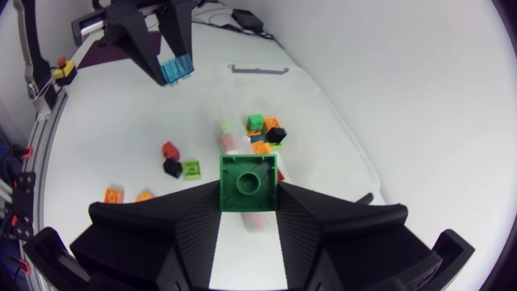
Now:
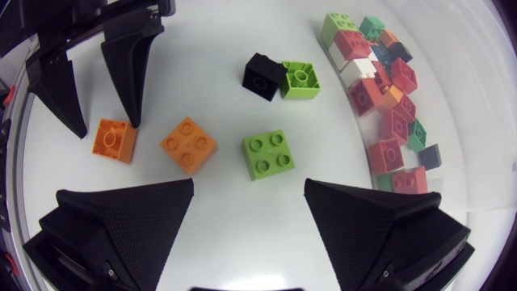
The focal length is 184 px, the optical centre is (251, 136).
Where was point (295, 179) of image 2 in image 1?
hidden
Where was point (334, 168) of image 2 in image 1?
hidden
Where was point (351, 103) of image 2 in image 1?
hidden
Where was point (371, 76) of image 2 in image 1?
hidden
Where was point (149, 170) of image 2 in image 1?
hidden
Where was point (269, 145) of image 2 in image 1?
hidden
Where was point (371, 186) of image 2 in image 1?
[243, 223]
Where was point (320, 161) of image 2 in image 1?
hidden
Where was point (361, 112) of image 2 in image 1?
hidden
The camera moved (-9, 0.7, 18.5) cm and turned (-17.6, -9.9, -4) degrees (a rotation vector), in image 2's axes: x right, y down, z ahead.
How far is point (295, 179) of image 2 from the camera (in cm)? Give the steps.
Same point in image 1: hidden, so can't triangulate
Estimated depth ~ 14.9 cm
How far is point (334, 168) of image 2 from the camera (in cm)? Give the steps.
Same point in image 1: hidden, so can't triangulate
Estimated depth ~ 15.7 cm
